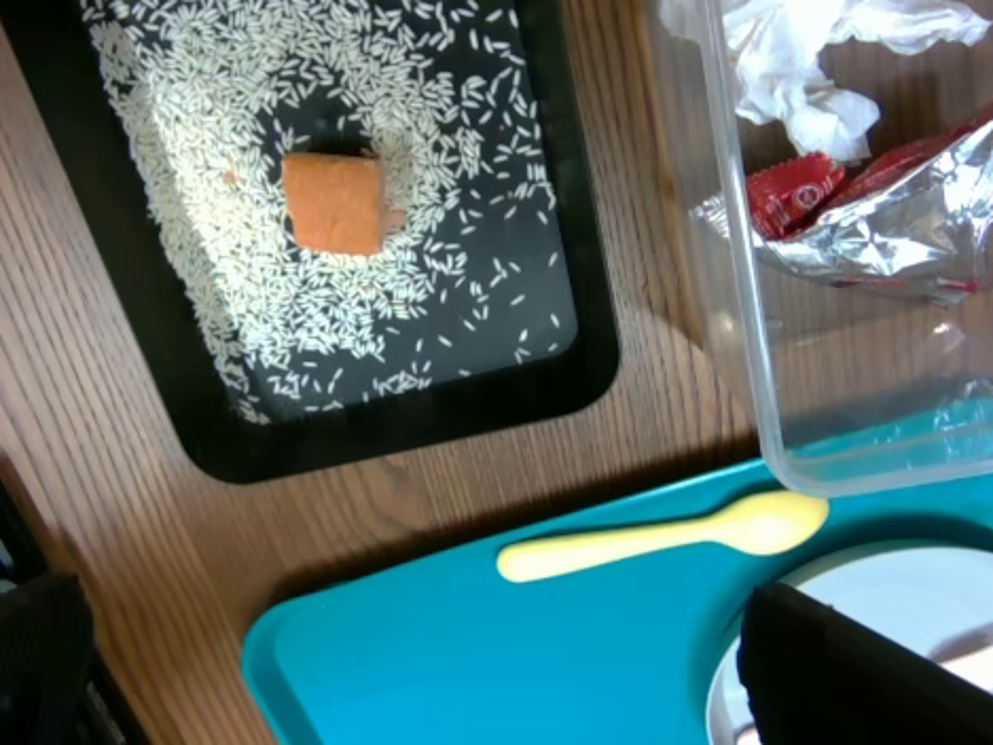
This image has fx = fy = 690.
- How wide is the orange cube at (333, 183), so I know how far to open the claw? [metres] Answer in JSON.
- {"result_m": 0.038}
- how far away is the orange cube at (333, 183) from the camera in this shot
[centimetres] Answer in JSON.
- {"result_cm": 26.4}
